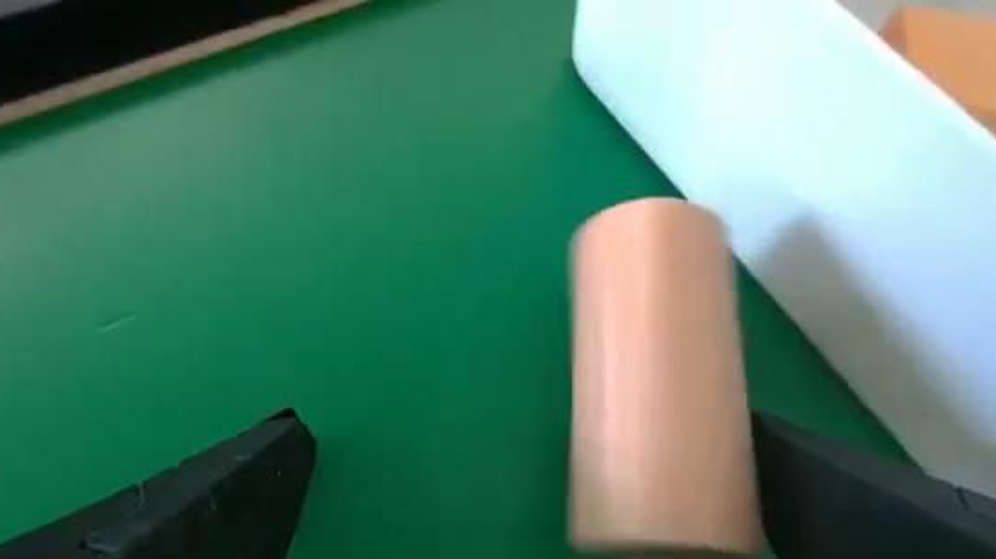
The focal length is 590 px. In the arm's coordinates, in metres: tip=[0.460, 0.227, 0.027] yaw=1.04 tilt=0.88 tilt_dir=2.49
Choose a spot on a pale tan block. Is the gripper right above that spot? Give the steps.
Pale tan block: at (661, 372)
Spot straight below the gripper: (524, 444)
Offset right in the picture ≈ 0.015 m
Offset up in the picture ≈ 0.002 m
Picture right, in the arm's axes = (cos(yaw), sin(yaw)) = (cos(1.04), sin(1.04)) = (0.506, 0.862)
Picture up, in the arm's axes = (-sin(yaw), cos(yaw)) = (-0.862, 0.506)
Move = offset right · picture right + offset up · picture up = 0.015 · (0.506, 0.862) + 0.002 · (-0.862, 0.506) = (0.006, 0.014) m
Goal = tip + move = (0.460, 0.227) + (0.006, 0.014) = (0.466, 0.241) m
Length of the move = √(0.006² + 0.014²) = 0.015 m
Lined up (within 0.02 m)? 0.015 < 0.02, so yes
